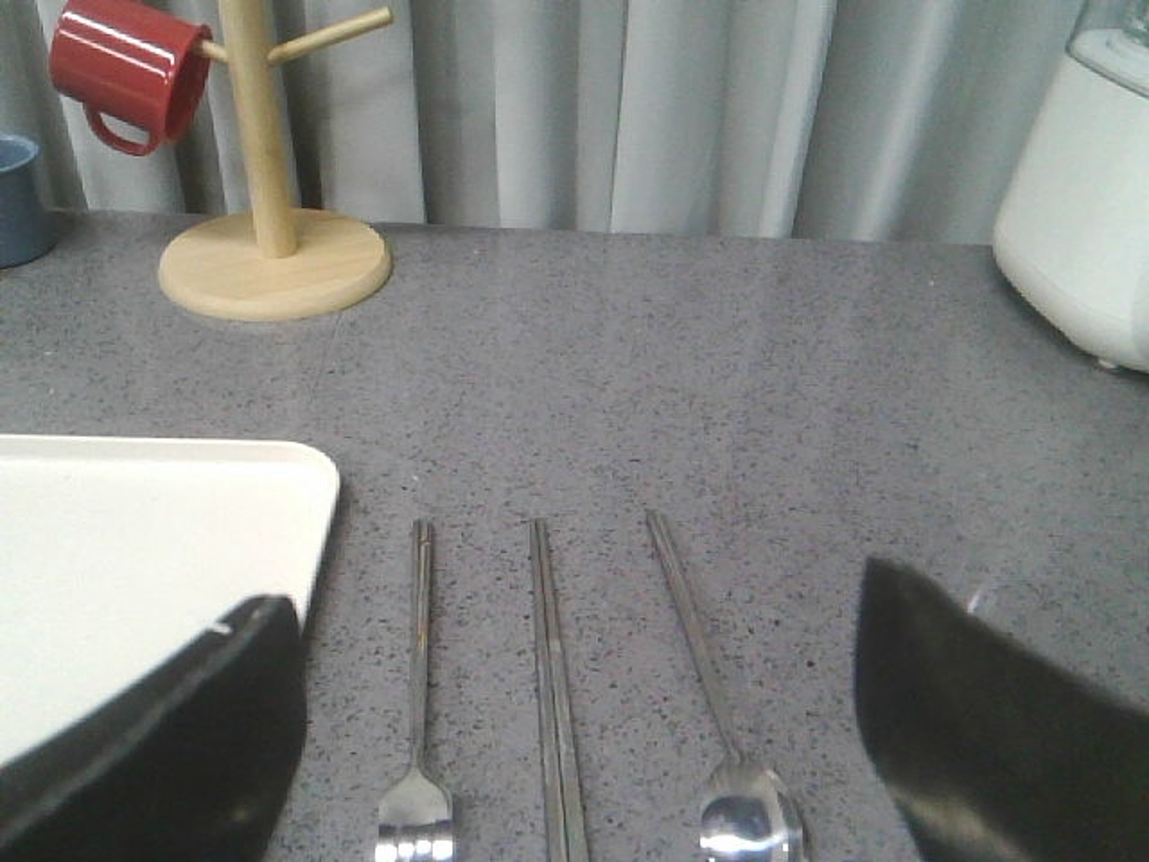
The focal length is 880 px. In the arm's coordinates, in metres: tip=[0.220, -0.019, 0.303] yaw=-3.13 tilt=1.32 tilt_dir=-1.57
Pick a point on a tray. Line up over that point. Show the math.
Tray: at (133, 539)
Going straight down, the gripper lands: below the picture
Gap right in the picture ≈ -0.194 m
Gap up in the picture ≈ 0.213 m
Picture right, in the arm's axes = (cos(yaw), sin(yaw)) = (cos(-3.13), sin(-3.13)) = (-1.000, -0.012)
Picture up, in the arm's axes = (-sin(yaw), cos(yaw)) = (0.012, -1.000)
Move = gap right × picture right + gap up × picture up = -0.194 × (-1.000, -0.012) + 0.213 × (0.012, -1.000) = (0.197, -0.211) m
New position = tip + move = (0.220, -0.019) + (0.197, -0.211) = (0.417, -0.230) m
Distance to move = √(0.197² + (-0.211)²) = 0.289 m
Lined up before moving (within 0.02 m)? 0.289 ≥ 0.02, so no
